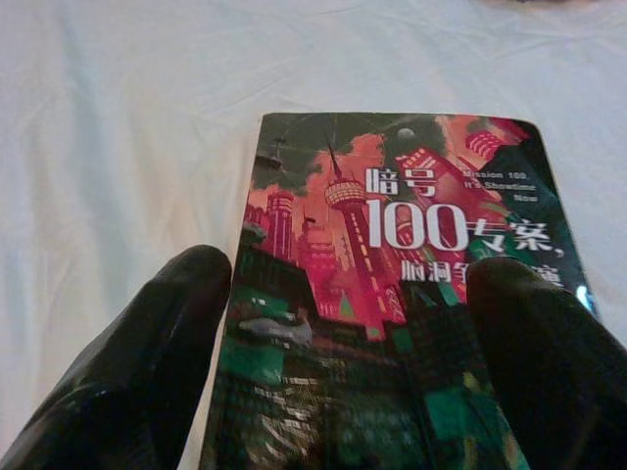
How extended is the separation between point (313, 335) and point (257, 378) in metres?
0.020

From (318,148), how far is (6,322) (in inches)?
6.27

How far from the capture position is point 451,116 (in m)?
0.177

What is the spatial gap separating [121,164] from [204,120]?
55 millimetres

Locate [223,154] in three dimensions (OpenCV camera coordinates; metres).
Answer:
(-0.055, -0.047, 0.230)

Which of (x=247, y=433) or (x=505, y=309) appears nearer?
(x=505, y=309)

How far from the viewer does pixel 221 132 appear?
0.239 m

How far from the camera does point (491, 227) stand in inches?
5.43

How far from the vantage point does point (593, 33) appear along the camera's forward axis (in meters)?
0.277

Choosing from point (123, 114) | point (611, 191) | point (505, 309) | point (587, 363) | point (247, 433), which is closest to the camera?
point (587, 363)

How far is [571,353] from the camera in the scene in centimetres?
6.3

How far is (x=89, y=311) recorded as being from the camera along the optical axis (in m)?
0.179

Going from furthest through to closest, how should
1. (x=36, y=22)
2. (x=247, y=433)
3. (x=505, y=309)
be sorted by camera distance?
(x=36, y=22) > (x=247, y=433) > (x=505, y=309)

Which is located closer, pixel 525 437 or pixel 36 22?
pixel 525 437

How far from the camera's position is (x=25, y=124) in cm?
24.8

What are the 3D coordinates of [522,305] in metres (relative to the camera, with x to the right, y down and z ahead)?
(0.038, 0.013, 0.076)

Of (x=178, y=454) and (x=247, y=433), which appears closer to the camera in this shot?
(x=178, y=454)

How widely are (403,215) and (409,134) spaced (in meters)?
0.044

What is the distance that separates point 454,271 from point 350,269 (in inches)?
1.32

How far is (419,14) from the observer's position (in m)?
0.299

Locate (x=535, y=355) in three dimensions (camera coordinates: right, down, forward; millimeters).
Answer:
(38, 21, 70)

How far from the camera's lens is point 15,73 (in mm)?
277
